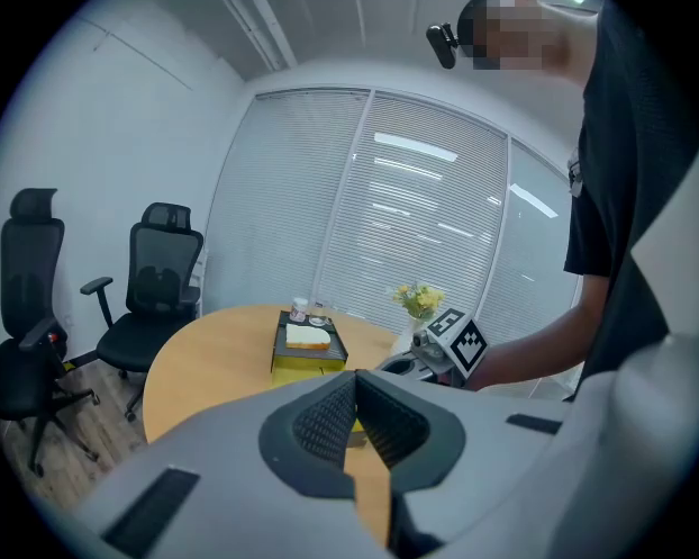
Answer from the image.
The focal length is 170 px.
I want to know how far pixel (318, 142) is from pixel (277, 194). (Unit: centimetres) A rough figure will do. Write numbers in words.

Forty-eight centimetres

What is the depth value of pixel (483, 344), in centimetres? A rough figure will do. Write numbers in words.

Nineteen centimetres

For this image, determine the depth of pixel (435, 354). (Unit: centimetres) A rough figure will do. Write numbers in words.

Twenty-one centimetres

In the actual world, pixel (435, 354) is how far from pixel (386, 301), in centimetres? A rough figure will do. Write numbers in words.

Eighty-six centimetres

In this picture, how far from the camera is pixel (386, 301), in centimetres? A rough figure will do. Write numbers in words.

One hundred six centimetres

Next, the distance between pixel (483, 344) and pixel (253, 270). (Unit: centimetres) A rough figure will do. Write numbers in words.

One hundred thirty-six centimetres

